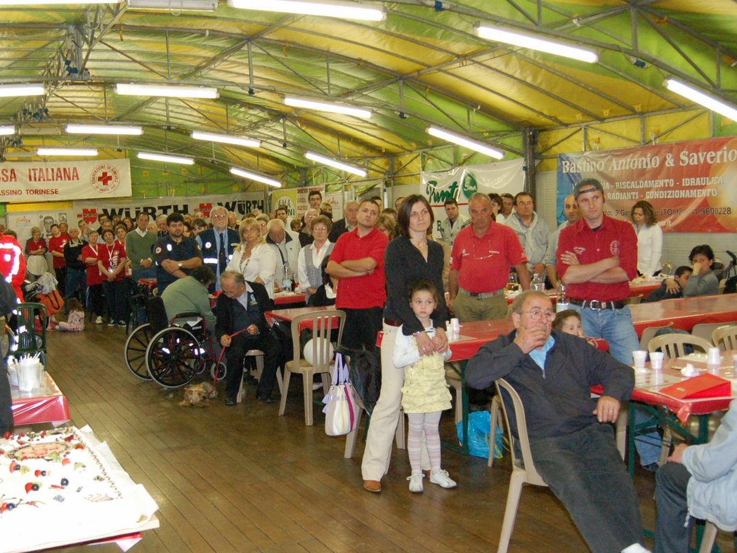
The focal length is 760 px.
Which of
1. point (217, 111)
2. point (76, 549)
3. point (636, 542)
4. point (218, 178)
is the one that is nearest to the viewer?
point (636, 542)

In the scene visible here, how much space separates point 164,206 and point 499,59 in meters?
13.5

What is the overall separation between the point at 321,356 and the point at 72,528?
160 inches

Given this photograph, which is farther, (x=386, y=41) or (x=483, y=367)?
(x=386, y=41)

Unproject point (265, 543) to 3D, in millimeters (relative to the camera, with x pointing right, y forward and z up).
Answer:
(-529, 3841, -1366)

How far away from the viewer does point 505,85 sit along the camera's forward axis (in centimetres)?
1261

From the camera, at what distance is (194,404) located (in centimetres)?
685

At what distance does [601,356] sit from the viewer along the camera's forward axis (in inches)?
143

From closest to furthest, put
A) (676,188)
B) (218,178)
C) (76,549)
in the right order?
1. (76,549)
2. (676,188)
3. (218,178)

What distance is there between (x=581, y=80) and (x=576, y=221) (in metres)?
7.43

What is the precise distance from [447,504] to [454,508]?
0.07m

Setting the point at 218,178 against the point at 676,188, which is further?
the point at 218,178

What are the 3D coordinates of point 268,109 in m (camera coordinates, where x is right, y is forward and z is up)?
(-2.32, 17.47, 3.83)

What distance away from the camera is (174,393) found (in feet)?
24.3

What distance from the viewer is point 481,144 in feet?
47.0

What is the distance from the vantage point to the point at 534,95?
12.8m

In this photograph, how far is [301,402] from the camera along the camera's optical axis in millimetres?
6845

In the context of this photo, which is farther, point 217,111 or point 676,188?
point 217,111

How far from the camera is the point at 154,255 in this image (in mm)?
9083

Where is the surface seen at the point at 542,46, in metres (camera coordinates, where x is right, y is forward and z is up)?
(1.94, 8.87, 2.58)

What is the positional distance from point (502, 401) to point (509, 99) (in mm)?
10157

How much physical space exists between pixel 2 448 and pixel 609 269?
3.40m

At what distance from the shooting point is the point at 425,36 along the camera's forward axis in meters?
11.1
